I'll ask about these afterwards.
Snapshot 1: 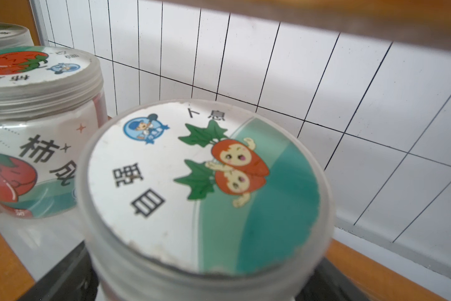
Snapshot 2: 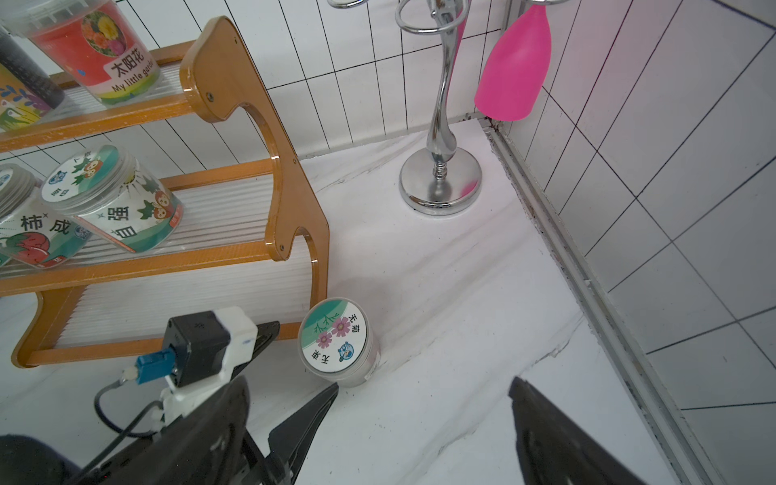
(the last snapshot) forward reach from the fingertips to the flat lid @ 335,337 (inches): 6
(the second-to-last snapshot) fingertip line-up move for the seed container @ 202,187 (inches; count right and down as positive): [0, -2]
